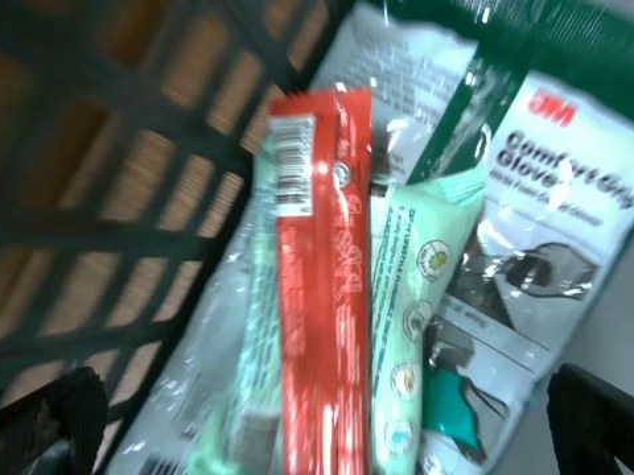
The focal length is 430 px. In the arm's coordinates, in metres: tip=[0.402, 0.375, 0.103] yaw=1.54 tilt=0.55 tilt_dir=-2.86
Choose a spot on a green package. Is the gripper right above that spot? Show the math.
Green package: pixel (432, 210)
Spot straight below the gripper: (351, 353)
Error right in the image ≈ 0.026 m
Error up in the image ≈ 0.046 m
Image right, in the arm's axes = (cos(yaw), sin(yaw)) = (cos(1.54), sin(1.54)) = (0.031, 1.000)
Image up, in the arm's axes = (-sin(yaw), cos(yaw)) = (-1.000, 0.031)
Move = error right × image right + error up × image up = 0.026 × (0.031, 1.000) + 0.046 × (-1.000, 0.031) = (-0.045, 0.027) m
Target = tip + move = (0.402, 0.375) + (-0.045, 0.027) = (0.357, 0.402) m
Distance to move = √((-0.045)² + 0.027²) = 0.052 m
Lined up (within 0.02 m)? 0.052 ≥ 0.02, so no
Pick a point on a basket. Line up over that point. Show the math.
Basket: pixel (86, 118)
Spot straight below the gripper: (351, 353)
Error right in the image ≈ -0.054 m
Error up in the image ≈ 0.059 m
Image right, in the arm's axes = (cos(yaw), sin(yaw)) = (cos(1.54), sin(1.54)) = (0.031, 1.000)
Image up, in the arm's axes = (-sin(yaw), cos(yaw)) = (-1.000, 0.031)
Move = error right × image right + error up × image up = -0.054 × (0.031, 1.000) + 0.059 × (-1.000, 0.031) = (-0.061, -0.052) m
Target = tip + move = (0.402, 0.375) + (-0.061, -0.052) = (0.341, 0.323) m
Distance to move = √((-0.061)² + (-0.052)²) = 0.080 m
Lined up before moving (within 0.02 m)? 0.080 ≥ 0.02, so no
